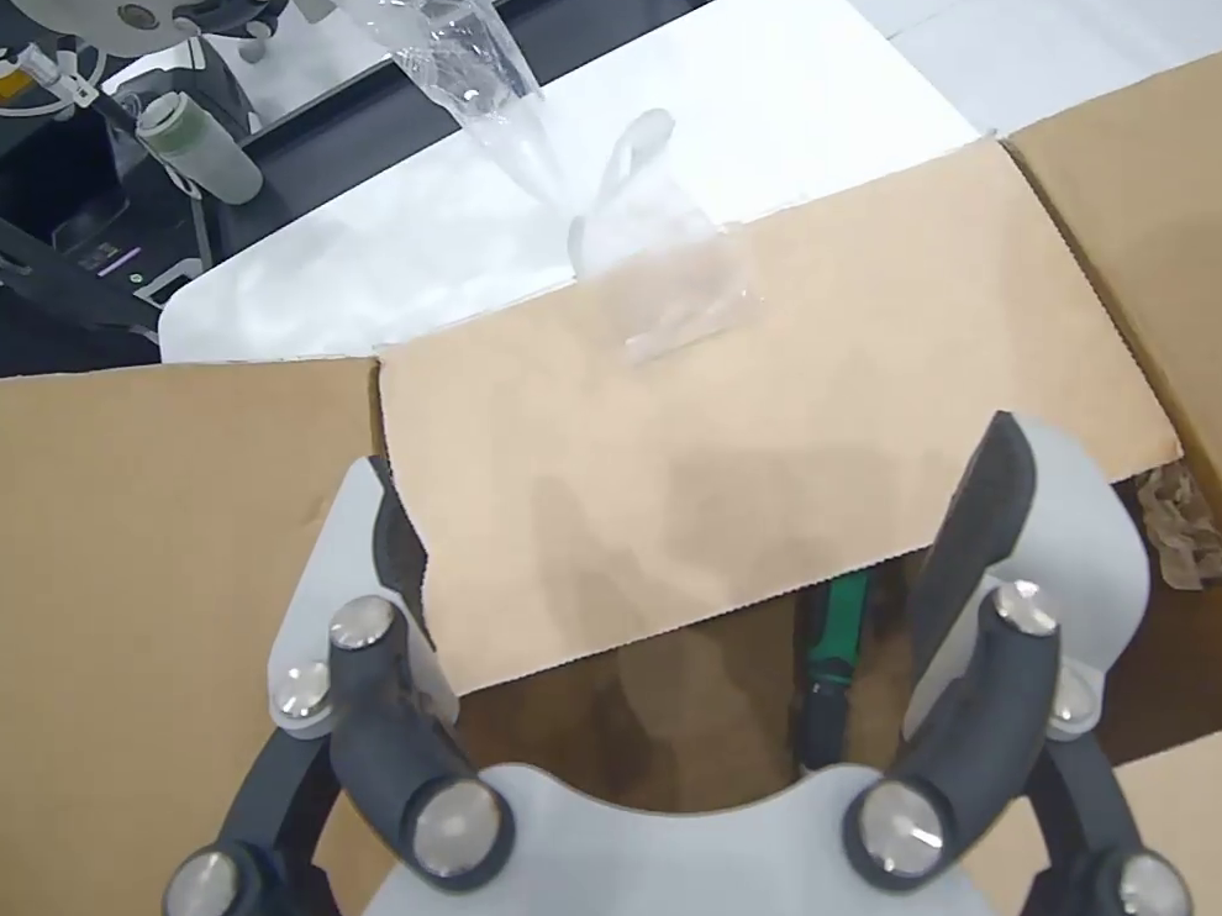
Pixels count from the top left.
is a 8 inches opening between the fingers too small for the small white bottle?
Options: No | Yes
No
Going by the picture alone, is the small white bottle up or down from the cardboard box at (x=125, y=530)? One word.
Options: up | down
up
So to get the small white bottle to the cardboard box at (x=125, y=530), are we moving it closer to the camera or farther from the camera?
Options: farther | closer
closer
